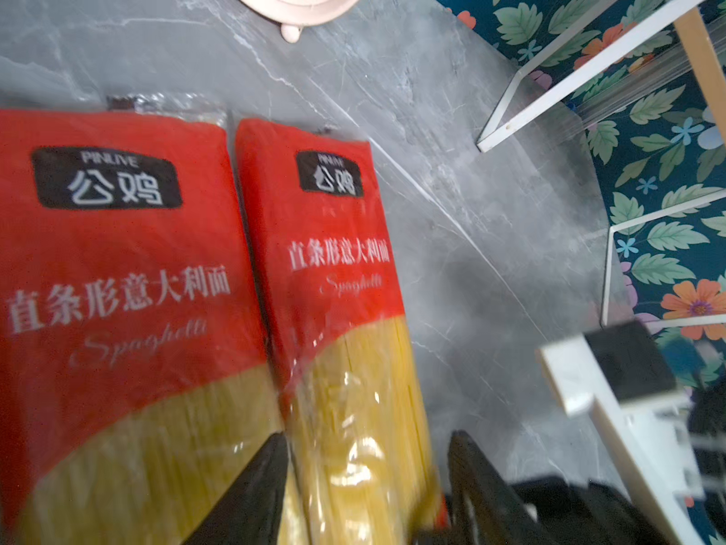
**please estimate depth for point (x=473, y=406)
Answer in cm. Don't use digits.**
Twenty-three centimetres

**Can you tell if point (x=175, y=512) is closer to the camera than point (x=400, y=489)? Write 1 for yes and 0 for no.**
1

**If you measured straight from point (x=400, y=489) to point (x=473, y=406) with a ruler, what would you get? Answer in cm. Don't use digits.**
Ten centimetres

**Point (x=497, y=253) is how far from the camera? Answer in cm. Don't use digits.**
Twenty-nine centimetres

